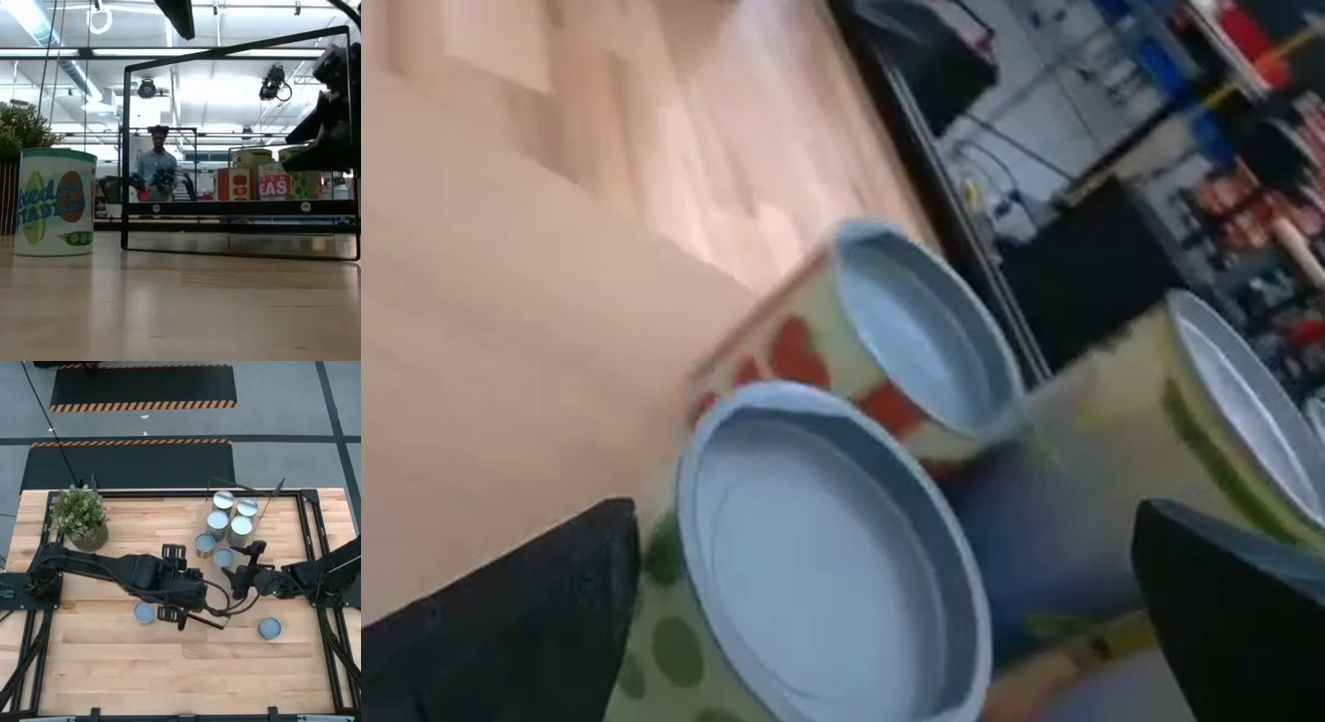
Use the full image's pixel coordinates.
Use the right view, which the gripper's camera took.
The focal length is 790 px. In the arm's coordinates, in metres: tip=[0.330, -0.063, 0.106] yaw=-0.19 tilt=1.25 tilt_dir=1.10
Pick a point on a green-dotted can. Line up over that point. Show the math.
Green-dotted can: at (829, 587)
Spot straight below the gripper: (800, 595)
Offset right in the image ≈ 0.006 m
Offset up in the image ≈ 0.003 m
Image right, in the arm's axes = (cos(yaw), sin(yaw)) = (cos(-0.19), sin(-0.19)) = (0.982, -0.189)
Image up, in the arm's axes = (-sin(yaw), cos(yaw)) = (0.189, 0.982)
Move = offset right × image right + offset up × image up = 0.006 × (0.982, -0.189) + 0.003 × (0.189, 0.982) = (0.006, 0.002) m
New position = tip + move = (0.330, -0.063) + (0.006, 0.002) = (0.336, -0.061) m
Distance to move = √(0.006² + 0.002²) = 0.006 m
Lined up before the move (within 0.02 m)? 0.006 < 0.02, so yes
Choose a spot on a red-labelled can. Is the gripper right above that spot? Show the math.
Red-labelled can: at (909, 350)
Spot straight below the gripper: (800, 595)
Offset right in the image ≈ 0.031 m
Offset up in the image ≈ 0.078 m
Image right, in the arm's axes = (cos(yaw), sin(yaw)) = (cos(-0.19), sin(-0.19)) = (0.982, -0.189)
Image up, in the arm's axes = (-sin(yaw), cos(yaw)) = (0.189, 0.982)
Move = offset right × image right + offset up × image up = 0.031 × (0.982, -0.189) + 0.078 × (0.189, 0.982) = (0.045, 0.071) m
New position = tip + move = (0.330, -0.063) + (0.045, 0.071) = (0.375, 0.008) m
Distance to move = √(0.045² + 0.071²) = 0.084 m
Lined up (within 0.02 m)? 0.084 ≥ 0.02, so no
